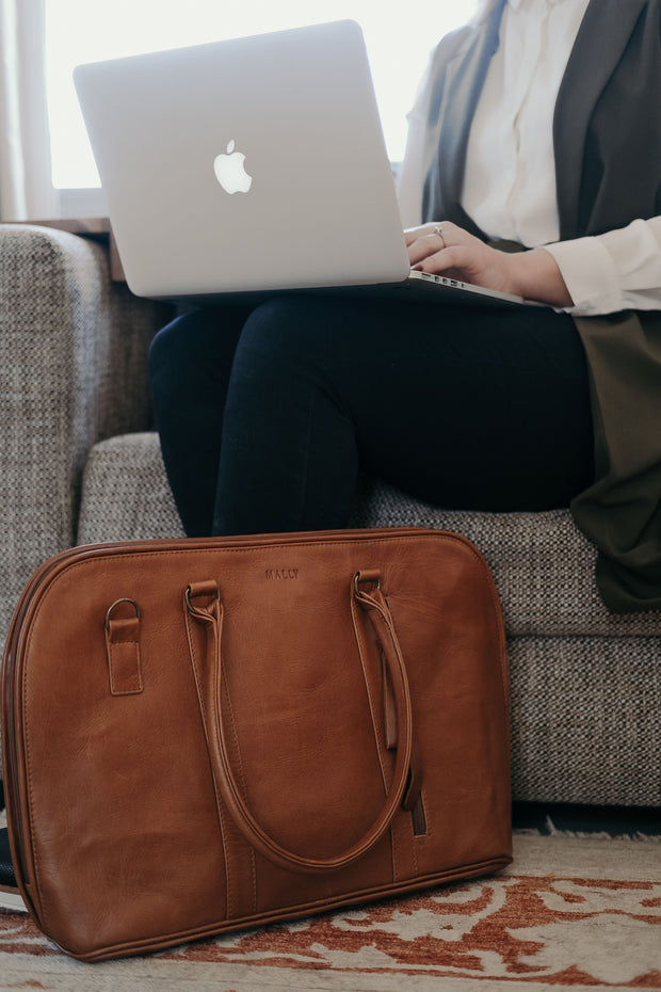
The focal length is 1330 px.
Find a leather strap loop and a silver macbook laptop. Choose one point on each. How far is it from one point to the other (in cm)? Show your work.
Leather strap loop: at (219, 739), depth ≈ 126.9 cm
Silver macbook laptop: at (251, 169), depth ≈ 138.7 cm
Difference across the image ≈ 57.4 cm
Depth difference = 138.7 - 126.9 = 11.8 cm
Distance = √(difference across the image² + depth difference²) = √(57.4² + 11.8²) = 58.6 cm
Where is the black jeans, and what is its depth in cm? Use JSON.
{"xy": [368, 411], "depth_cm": 147.0}
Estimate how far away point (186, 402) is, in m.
1.633
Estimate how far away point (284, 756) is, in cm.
131.4
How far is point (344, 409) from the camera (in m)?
1.474
